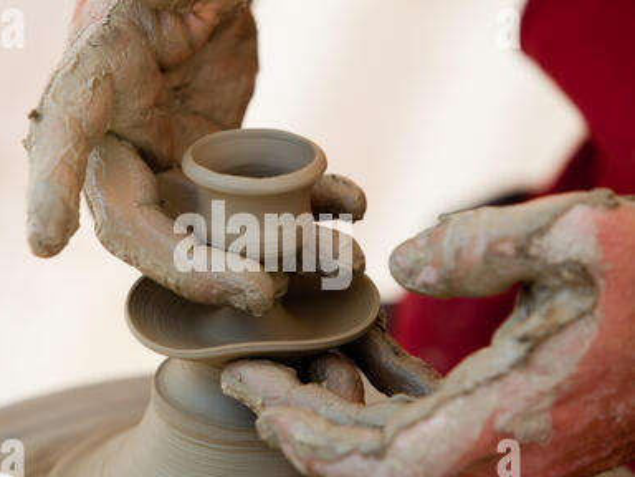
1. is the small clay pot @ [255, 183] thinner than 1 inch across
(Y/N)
N
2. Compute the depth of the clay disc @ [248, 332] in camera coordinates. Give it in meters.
about 0.584 meters
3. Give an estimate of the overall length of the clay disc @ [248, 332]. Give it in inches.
about 3.7 inches
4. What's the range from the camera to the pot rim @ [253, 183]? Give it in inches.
about 21.7 inches
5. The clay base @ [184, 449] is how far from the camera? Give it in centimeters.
about 59.5 centimeters
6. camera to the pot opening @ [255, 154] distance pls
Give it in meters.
about 0.589 meters
